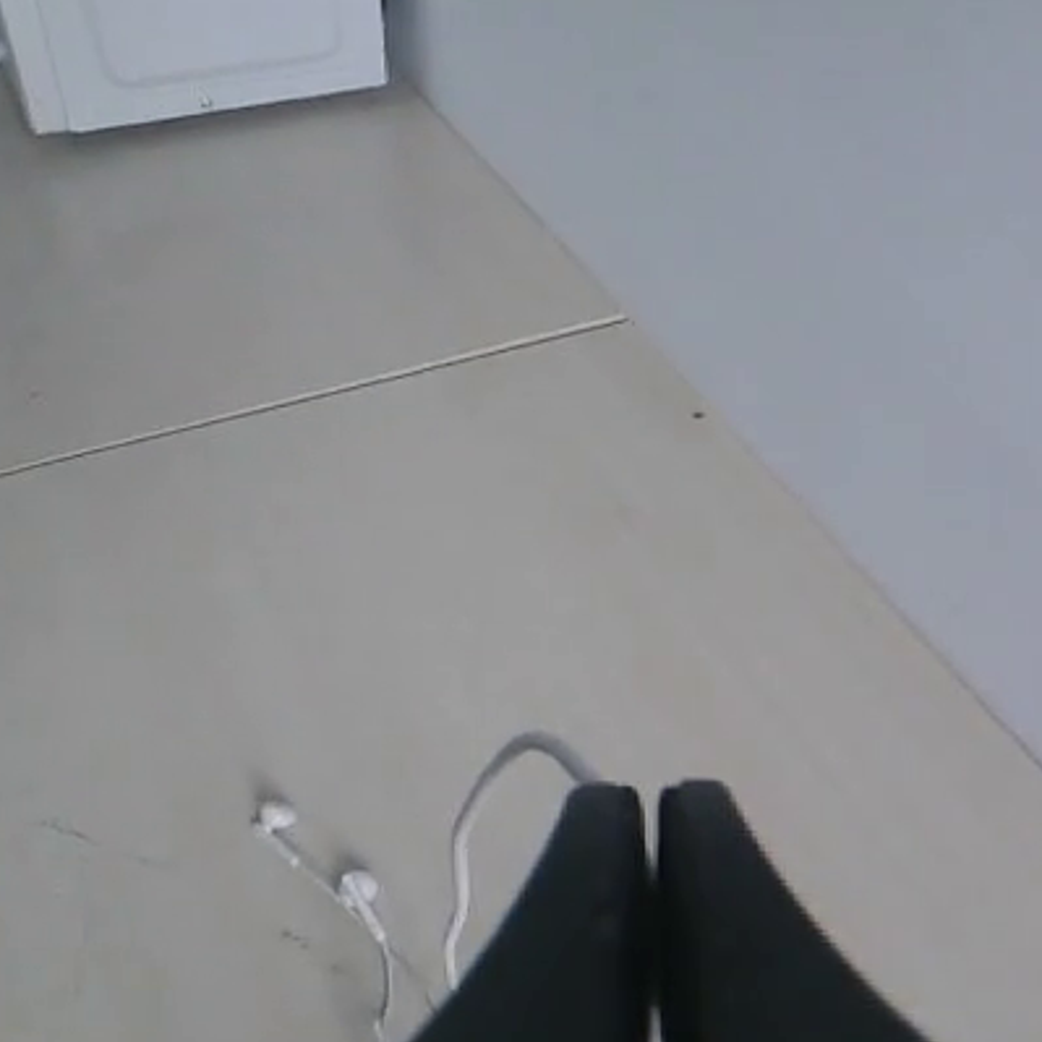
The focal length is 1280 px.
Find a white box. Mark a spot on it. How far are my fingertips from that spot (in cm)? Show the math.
Where the fingertips would meet: pixel (644, 883), depth ≈ 12.0 cm
White box: pixel (191, 24), depth ≈ 103.8 cm
Forward = object depth − fingertip depth = 103.8 − 12.0 = 91.8 cm
Right of the fingertips ≈ -35.0 cm
Down from the fingertips ≈ -43.2 cm
Total distance = √(forward² + right² + down²) = √(91.8² + (-35.0)² + (-43.2)²) = 107.3 cm
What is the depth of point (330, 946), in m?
0.554
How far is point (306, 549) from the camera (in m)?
0.725
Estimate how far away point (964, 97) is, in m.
0.547
